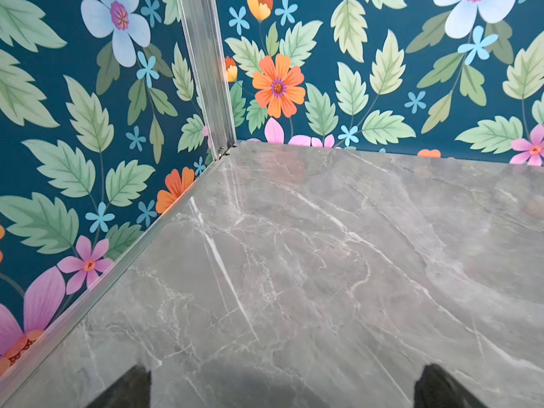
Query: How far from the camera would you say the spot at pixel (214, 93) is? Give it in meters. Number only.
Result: 0.434
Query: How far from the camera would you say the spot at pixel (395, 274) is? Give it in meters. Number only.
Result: 0.229
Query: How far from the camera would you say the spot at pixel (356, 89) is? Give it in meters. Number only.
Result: 0.382
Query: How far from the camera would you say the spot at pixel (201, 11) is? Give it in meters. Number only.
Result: 0.399
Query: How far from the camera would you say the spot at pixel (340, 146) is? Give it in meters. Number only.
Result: 0.428
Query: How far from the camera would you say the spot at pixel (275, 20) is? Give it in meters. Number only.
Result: 0.383
